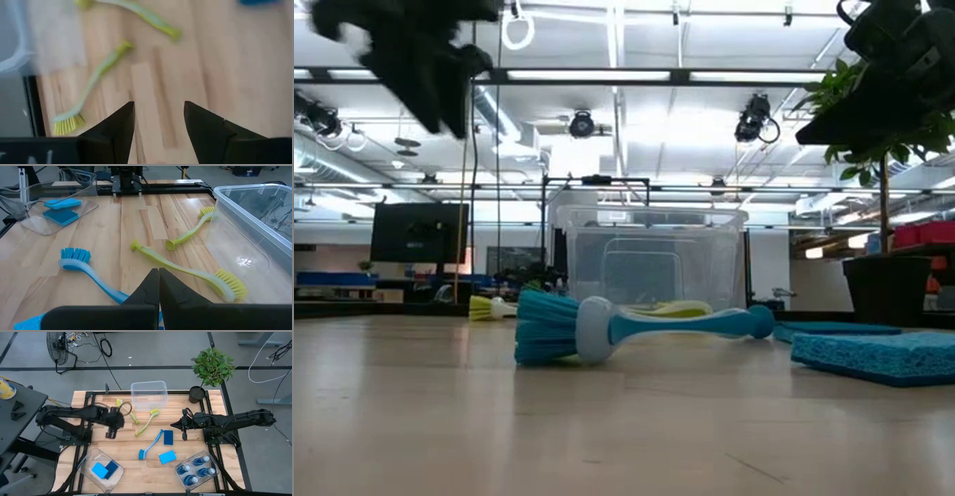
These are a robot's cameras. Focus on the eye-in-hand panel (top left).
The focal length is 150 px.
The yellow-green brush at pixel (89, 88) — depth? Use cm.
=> Approx. 31 cm
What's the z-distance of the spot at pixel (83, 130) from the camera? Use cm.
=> Approx. 34 cm
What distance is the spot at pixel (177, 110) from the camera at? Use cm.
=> Approx. 28 cm
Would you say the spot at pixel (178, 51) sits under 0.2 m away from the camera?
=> No
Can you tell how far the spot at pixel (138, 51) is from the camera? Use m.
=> Approx. 0.29 m
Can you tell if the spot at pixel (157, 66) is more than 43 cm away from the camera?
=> No
